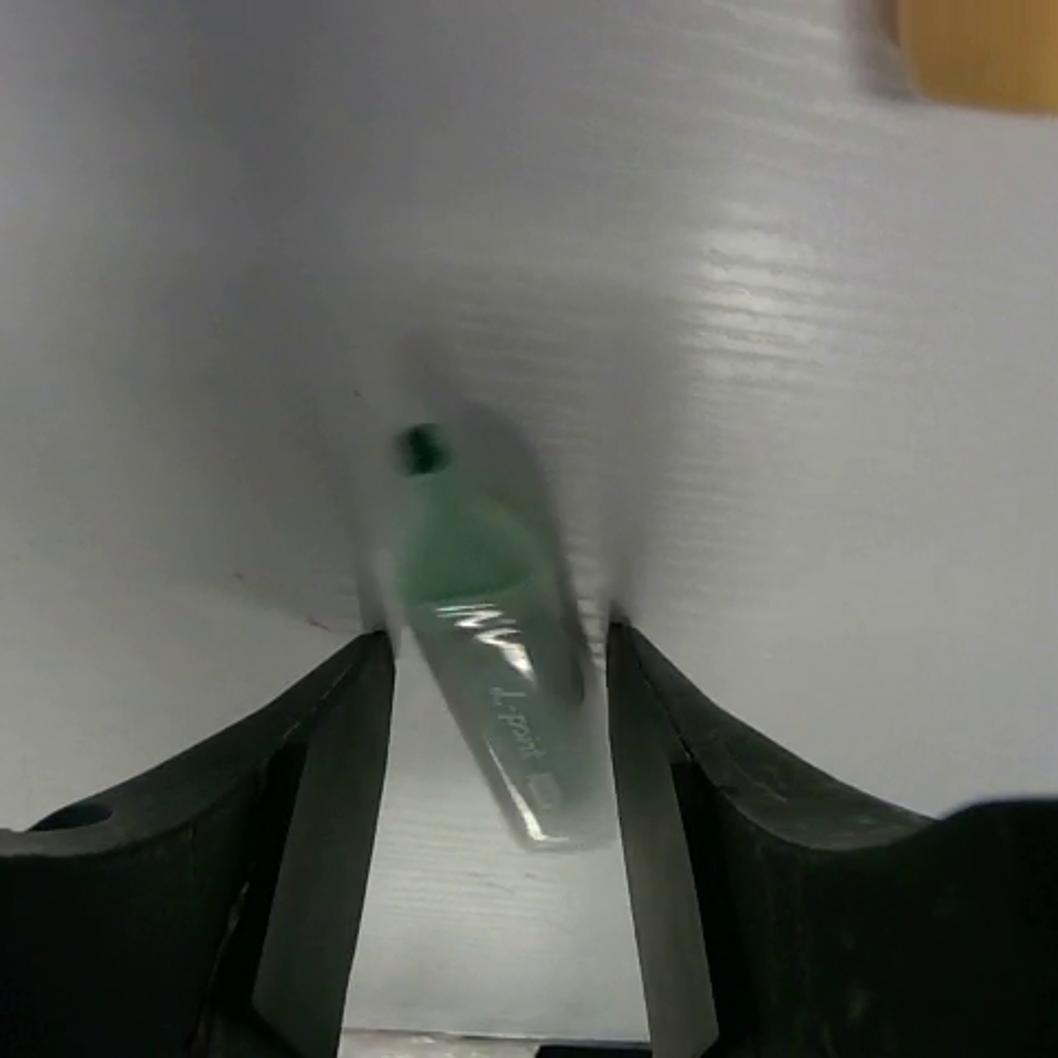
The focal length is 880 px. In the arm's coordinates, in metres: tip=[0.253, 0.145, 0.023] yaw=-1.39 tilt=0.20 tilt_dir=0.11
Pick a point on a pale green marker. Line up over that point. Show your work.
Pale green marker: at (514, 710)
Where the gripper would land: (498, 647)
Gap right in the picture ≈ 0.002 m
Gap up in the picture ≈ -0.003 m
Picture right, in the arm's axes = (cos(yaw), sin(yaw)) = (cos(-1.39), sin(-1.39)) = (0.180, -0.984)
Picture up, in the arm's axes = (-sin(yaw), cos(yaw)) = (0.984, 0.180)
Move = gap right · picture right + gap up · picture up = 0.002 · (0.180, -0.984) + (-0.003) · (0.984, 0.180) = (-0.003, -0.003) m
Goal = tip + move = (0.253, 0.145) + (-0.003, -0.003) = (0.250, 0.142) m
Distance to move = √((-0.003)² + (-0.003)²) = 0.004 m
Lined up to begin with (within 0.02 m)? 0.004 < 0.02, so yes
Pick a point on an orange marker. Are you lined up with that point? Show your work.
Orange marker: at (1039, 45)
Where the gripper would land: (498, 647)
Gap right in the picture ≈ 0.049 m
Gap up in the picture ≈ 0.094 m
Picture right, in the arm's axes = (cos(yaw), sin(yaw)) = (cos(-1.39), sin(-1.39)) = (0.180, -0.984)
Picture up, in the arm's axes = (-sin(yaw), cos(yaw)) = (0.984, 0.180)
Move = gap right · picture right + gap up · picture up = 0.049 · (0.180, -0.984) + 0.094 · (0.984, 0.180) = (0.101, -0.031) m
Goal = tip + move = (0.253, 0.145) + (0.101, -0.031) = (0.354, 0.114) m
Distance to move = √(0.101² + (-0.031)²) = 0.106 m
Lined up (within 0.02 m)? 0.106 ≥ 0.02, so no
